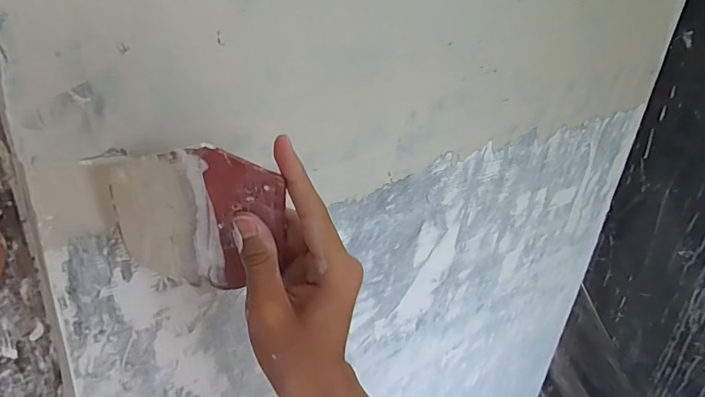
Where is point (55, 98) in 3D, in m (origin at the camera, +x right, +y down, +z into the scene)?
(-0.155, -0.053, 0.242)

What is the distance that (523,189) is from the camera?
1.961ft

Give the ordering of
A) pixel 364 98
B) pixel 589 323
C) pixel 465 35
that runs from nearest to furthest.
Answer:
1. pixel 364 98
2. pixel 465 35
3. pixel 589 323

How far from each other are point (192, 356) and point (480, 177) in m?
0.355

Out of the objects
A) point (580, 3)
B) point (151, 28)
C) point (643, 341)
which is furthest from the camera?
point (643, 341)

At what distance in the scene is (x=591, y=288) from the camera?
1.028 metres

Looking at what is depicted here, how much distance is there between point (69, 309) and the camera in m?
0.290

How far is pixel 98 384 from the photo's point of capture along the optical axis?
0.326 m

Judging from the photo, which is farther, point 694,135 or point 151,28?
point 694,135

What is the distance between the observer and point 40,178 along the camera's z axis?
0.253 metres

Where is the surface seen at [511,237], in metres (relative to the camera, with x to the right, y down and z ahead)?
(0.228, 0.055, 0.626)

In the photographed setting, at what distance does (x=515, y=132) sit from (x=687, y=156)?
0.471 metres

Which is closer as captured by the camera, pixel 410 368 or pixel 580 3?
pixel 580 3

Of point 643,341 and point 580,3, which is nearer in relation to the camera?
point 580,3

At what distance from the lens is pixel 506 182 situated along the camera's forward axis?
1.849 feet

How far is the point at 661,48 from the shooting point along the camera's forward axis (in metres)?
0.691

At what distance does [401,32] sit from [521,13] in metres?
0.162

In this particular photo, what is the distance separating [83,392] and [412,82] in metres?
0.348

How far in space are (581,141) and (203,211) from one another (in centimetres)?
58.4

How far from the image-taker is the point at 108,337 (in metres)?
0.315

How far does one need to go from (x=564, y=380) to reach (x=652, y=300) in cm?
44.0

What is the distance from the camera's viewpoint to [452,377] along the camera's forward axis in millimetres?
683

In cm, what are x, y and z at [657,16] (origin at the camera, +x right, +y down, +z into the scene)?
(45.8, -27.3, 63.9)
